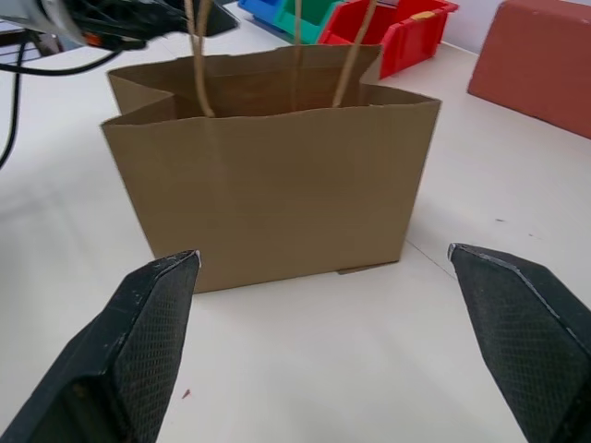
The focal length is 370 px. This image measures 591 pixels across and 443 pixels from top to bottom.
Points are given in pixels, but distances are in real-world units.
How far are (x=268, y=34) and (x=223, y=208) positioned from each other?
1.834 feet

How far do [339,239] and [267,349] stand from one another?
90 millimetres

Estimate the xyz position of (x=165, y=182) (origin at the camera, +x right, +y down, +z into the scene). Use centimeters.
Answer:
(-7.0, -2.1, 20.8)

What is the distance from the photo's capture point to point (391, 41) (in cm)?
48.2

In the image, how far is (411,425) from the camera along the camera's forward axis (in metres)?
0.209

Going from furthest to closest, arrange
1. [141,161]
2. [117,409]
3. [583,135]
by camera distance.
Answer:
1. [583,135]
2. [141,161]
3. [117,409]

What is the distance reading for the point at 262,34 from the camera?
0.672 m

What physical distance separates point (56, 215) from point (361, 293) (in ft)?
0.932

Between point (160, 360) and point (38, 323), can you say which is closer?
point (160, 360)

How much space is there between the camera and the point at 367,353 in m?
0.240

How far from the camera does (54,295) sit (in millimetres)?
280

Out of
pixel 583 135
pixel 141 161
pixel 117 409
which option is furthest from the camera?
pixel 583 135

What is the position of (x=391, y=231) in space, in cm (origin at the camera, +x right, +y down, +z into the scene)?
(7.5, 0.8, 26.6)

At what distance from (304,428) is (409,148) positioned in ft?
0.580

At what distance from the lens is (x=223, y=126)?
19.2cm

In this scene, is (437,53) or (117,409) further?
(437,53)

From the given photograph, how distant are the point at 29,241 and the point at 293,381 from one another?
0.856 ft

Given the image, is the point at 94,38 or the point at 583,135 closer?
the point at 94,38

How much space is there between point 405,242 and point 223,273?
154 millimetres

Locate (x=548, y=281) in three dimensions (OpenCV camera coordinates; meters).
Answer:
(0.051, 0.012, 0.070)

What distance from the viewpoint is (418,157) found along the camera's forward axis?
22.9cm

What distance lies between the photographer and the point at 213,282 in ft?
0.874

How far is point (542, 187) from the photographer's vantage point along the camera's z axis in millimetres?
362
